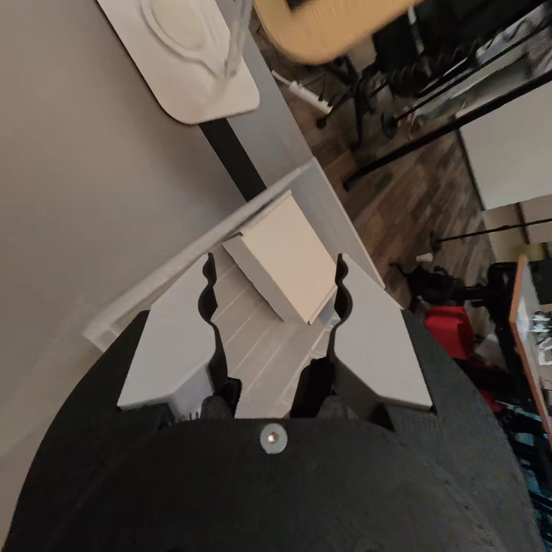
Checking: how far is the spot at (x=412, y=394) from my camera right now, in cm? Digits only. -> 6.2
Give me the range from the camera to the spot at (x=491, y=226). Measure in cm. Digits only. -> 391.8
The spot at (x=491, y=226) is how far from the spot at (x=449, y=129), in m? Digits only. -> 3.665
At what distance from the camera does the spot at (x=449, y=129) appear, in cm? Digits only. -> 135.3
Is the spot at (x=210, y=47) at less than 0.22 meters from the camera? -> no
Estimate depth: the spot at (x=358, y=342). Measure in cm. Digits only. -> 7.6
